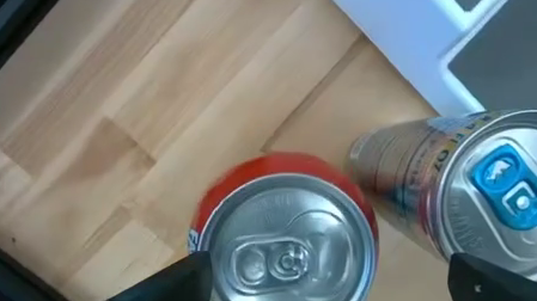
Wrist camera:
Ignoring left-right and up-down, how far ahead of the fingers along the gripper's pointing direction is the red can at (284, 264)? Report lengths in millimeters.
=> 5 mm in the pointing direction.
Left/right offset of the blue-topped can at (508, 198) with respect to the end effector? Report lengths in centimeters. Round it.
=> Looks like 5 cm to the right.
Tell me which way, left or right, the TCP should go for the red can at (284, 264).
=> That's left.
